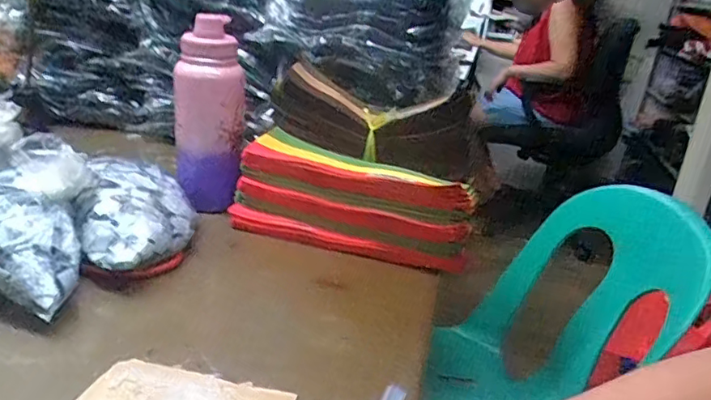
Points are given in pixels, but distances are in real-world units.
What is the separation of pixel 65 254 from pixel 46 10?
2.184ft

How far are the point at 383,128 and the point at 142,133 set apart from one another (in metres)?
0.556

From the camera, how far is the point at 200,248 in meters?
0.694

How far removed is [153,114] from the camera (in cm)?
105.7

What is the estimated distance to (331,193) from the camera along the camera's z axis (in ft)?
2.281

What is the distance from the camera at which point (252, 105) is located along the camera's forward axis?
0.994 metres

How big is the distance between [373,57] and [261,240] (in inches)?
12.35

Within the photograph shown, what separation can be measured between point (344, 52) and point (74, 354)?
53.6 cm

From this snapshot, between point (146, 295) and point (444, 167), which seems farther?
point (444, 167)

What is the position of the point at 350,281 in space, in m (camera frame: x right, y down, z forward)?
(-0.006, 0.096, 0.652)

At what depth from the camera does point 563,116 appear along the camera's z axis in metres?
2.713

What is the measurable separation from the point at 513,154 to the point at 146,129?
197.5cm

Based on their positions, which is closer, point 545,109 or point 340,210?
point 340,210

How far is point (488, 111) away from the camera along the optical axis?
229.2 cm

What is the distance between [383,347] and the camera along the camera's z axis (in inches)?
20.72

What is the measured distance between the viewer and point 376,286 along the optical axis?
64.6 centimetres

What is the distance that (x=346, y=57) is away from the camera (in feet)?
2.703

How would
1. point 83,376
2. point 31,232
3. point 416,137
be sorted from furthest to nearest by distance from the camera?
point 416,137 → point 31,232 → point 83,376

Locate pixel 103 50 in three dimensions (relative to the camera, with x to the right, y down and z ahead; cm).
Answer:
(-46.8, -27.7, 102.2)

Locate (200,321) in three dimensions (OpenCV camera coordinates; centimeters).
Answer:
(-15.5, 12.1, 54.9)

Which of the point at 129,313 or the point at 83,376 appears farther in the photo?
the point at 129,313

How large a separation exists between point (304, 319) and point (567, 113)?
7.977 feet

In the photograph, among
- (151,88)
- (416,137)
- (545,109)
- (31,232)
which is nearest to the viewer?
(31,232)
